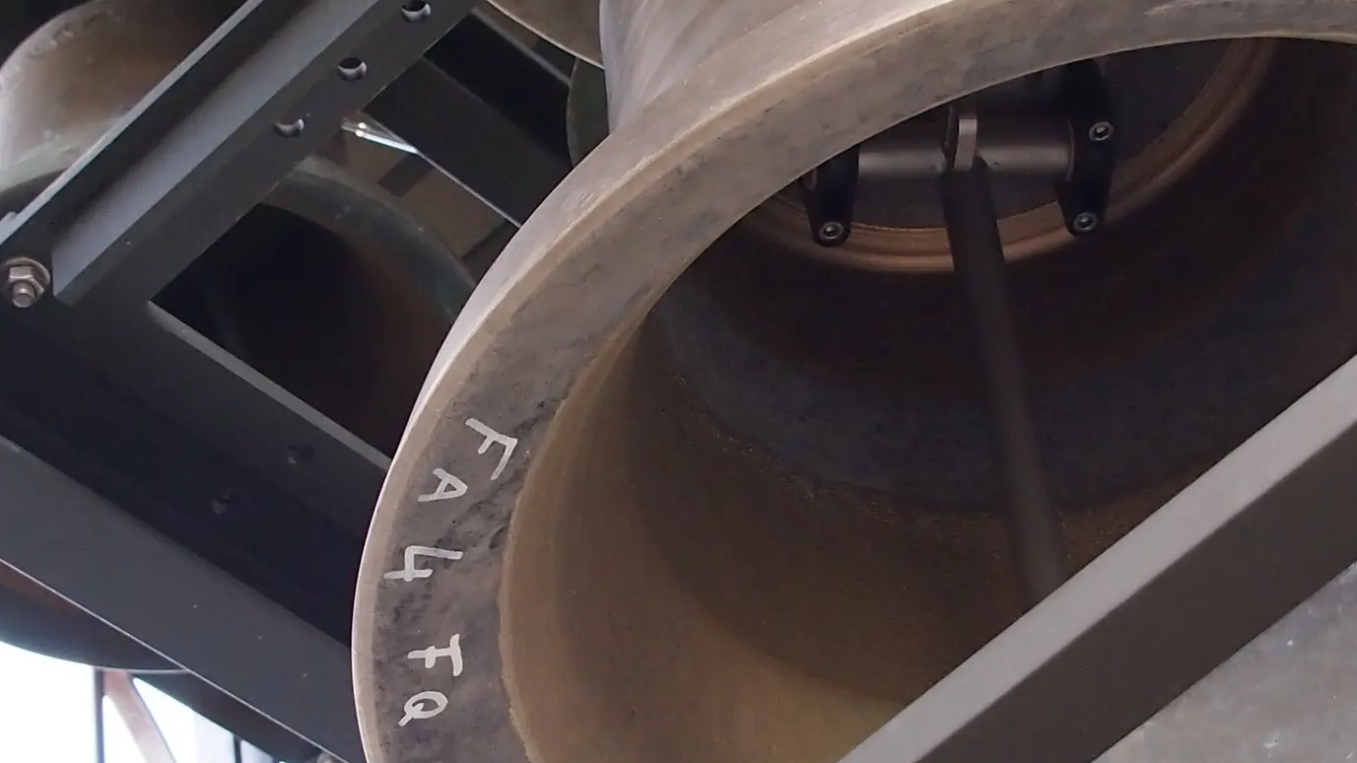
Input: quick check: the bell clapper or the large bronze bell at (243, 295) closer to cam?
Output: The bell clapper
